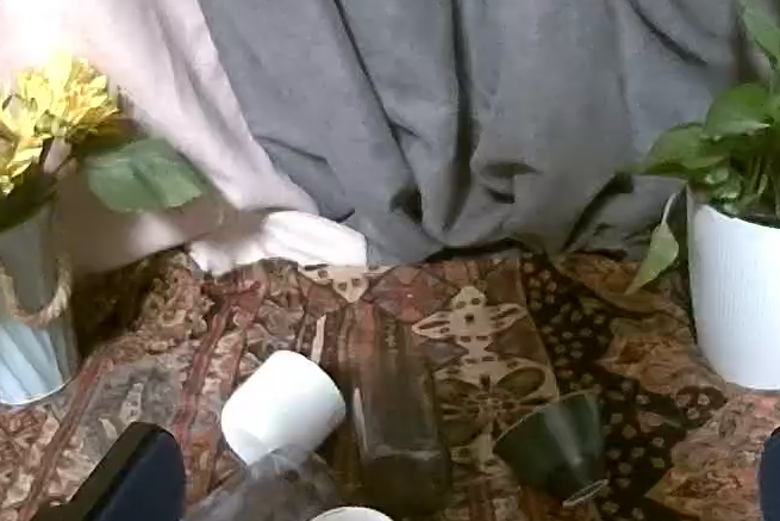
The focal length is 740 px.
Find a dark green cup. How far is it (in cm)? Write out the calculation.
Position in the image: (555, 447)
Endpoints: (517, 476), (603, 436)
Span in the image = √((603 - 517)² + (476 - 436)²) = 95 px
Physical span ≈ 5.8 cm
Distance from the camera = focal length · physical span / span in the image = 740 · 5.8 / 95 = 45.2 cm
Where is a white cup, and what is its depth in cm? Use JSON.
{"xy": [291, 404], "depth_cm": 46.5}
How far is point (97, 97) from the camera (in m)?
0.518
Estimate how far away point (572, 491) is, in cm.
42.2
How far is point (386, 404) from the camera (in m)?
0.445
